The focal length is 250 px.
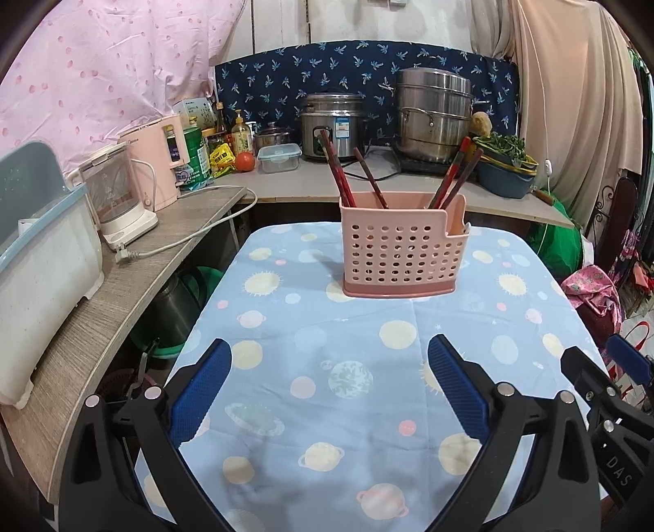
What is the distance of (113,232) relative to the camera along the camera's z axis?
1.367 feet

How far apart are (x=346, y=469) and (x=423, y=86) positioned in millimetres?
890

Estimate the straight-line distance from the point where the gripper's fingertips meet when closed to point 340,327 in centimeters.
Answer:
21.6

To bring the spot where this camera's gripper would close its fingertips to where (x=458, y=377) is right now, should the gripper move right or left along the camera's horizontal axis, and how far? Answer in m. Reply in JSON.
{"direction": "right", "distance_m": 0.049}

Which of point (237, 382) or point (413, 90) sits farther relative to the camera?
point (413, 90)

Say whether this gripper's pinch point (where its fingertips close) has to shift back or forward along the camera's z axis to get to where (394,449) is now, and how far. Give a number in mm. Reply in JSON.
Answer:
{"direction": "forward", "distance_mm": 70}

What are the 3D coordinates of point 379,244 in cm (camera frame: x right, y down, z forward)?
(6.8, -2.8, 32.9)

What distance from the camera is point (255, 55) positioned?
819mm

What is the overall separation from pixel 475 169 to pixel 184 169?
3.162ft

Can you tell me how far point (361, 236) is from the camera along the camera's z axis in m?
0.326

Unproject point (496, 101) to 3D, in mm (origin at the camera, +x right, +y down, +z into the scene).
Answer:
(743, -722, 743)

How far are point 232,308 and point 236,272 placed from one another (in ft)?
0.308

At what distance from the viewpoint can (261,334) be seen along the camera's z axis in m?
0.334

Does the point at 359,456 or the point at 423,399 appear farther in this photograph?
the point at 423,399

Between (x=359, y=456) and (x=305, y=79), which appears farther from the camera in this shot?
(x=305, y=79)

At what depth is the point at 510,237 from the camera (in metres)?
0.504

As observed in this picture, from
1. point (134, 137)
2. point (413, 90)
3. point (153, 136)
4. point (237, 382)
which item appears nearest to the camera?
point (237, 382)

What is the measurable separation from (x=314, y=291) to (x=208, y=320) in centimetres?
17.8

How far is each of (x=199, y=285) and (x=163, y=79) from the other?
81.8 centimetres

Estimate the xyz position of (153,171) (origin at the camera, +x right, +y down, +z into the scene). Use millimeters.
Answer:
(-401, -216, 445)

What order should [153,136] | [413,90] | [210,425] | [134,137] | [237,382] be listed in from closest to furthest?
[210,425] < [237,382] < [134,137] < [153,136] < [413,90]

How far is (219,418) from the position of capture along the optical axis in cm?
23.2

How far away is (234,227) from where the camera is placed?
69.9 centimetres

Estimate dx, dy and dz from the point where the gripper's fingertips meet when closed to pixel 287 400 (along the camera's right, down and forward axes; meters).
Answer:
(-0.046, 0.119, 0.124)

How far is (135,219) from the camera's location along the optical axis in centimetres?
46.0

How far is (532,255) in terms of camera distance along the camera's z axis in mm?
442

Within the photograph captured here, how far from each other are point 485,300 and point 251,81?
4.092 feet
